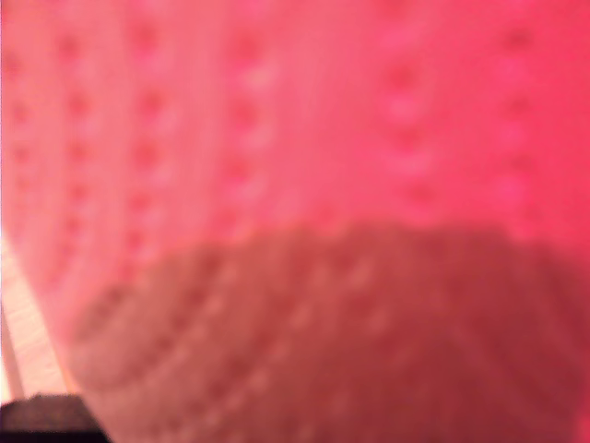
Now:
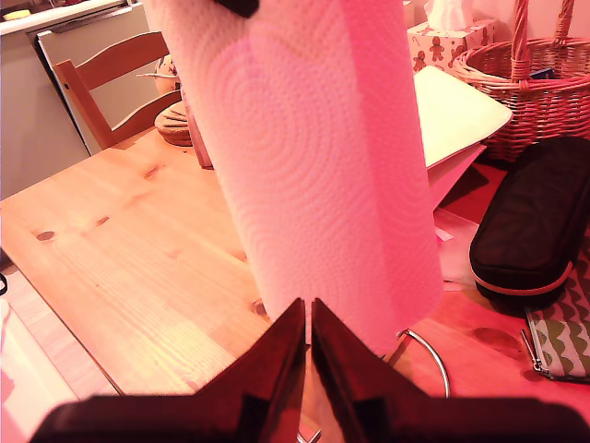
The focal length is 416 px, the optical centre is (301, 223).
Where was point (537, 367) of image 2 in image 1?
out of view
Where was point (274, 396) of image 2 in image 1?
on the gripper
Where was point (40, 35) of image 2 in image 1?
out of view
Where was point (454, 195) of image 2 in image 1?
out of view
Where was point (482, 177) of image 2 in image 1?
out of view
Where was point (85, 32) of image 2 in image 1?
out of view
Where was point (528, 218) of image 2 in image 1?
out of view
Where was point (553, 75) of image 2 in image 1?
out of view
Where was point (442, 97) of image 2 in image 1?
out of view
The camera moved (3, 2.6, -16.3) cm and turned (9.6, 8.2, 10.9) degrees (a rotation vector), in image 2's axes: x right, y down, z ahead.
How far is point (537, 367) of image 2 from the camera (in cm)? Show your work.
Same point in image 1: out of view, so can't triangulate
Depth ≈ 32.5 cm
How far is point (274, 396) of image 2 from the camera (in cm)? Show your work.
Same point in image 1: it moves with the camera, so can't triangulate
Depth ≈ 7.7 cm
